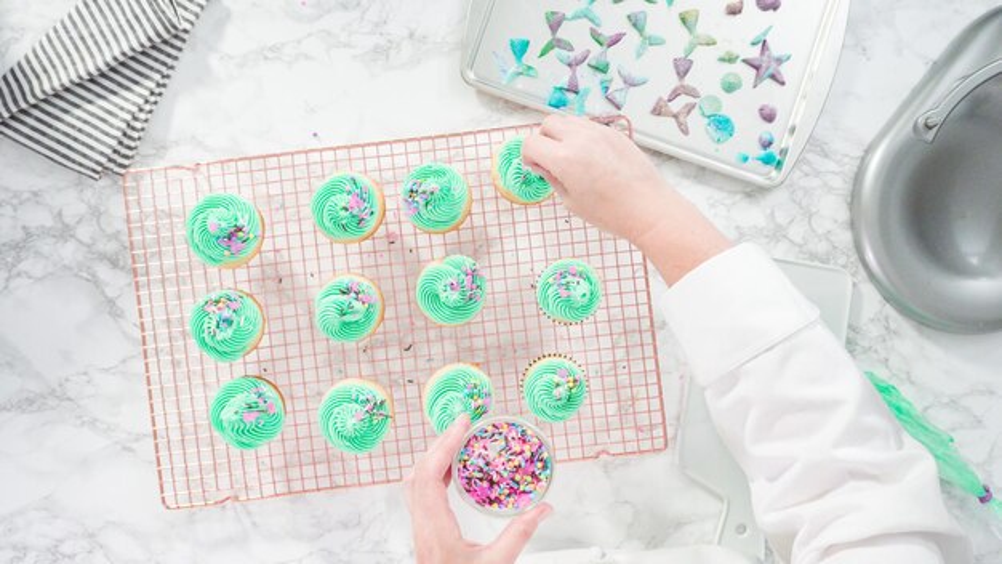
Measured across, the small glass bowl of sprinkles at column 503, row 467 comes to 7.7 cm.
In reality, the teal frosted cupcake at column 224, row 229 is 6.2 cm wide.
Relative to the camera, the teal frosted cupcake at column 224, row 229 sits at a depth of 103.7 cm.
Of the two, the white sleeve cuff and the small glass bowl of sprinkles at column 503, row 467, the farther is the small glass bowl of sprinkles.
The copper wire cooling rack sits 111.8 cm from the camera.
